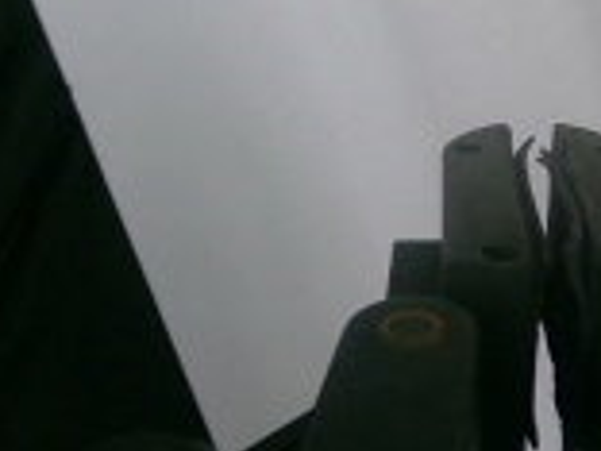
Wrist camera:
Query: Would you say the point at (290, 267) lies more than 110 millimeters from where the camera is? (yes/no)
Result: yes
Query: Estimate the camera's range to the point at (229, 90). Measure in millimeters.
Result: 251 millimeters
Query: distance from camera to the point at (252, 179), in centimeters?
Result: 25.1 centimeters
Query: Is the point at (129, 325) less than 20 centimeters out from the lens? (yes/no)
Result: no
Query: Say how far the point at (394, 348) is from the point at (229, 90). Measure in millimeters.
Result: 188 millimeters
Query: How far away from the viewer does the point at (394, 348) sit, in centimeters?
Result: 7.2 centimeters
